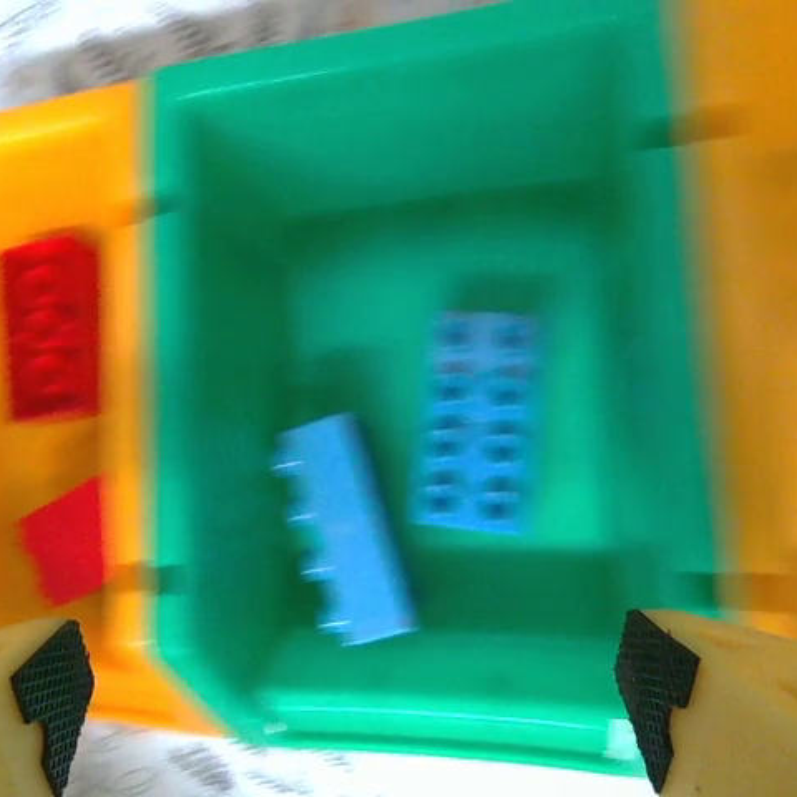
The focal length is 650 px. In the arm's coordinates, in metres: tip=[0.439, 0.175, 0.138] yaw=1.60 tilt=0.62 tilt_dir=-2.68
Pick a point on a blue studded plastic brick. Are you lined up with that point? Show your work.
Blue studded plastic brick: at (352, 563)
Spot straight below the gripper: (453, 550)
Error right in the image ≈ -0.024 m
Error up in the image ≈ 0.000 m
Image right, in the arm's axes = (cos(yaw), sin(yaw)) = (cos(1.60), sin(1.60)) = (-0.029, 1.000)
Image up, in the arm's axes = (-sin(yaw), cos(yaw)) = (-1.000, -0.029)
Move = error right * image right + error up * image up = -0.024 * (-0.029, 1.000) + 0.000 * (-1.000, -0.029) = (0.001, -0.024) m
Goal = tip + move = (0.439, 0.175) + (0.001, -0.024) = (0.440, 0.151) m
Length of the move = sqrt(0.001^2 + (-0.024)^2) = 0.024 m
Lined up (within 0.02 m)? 0.024 >= 0.02, so no
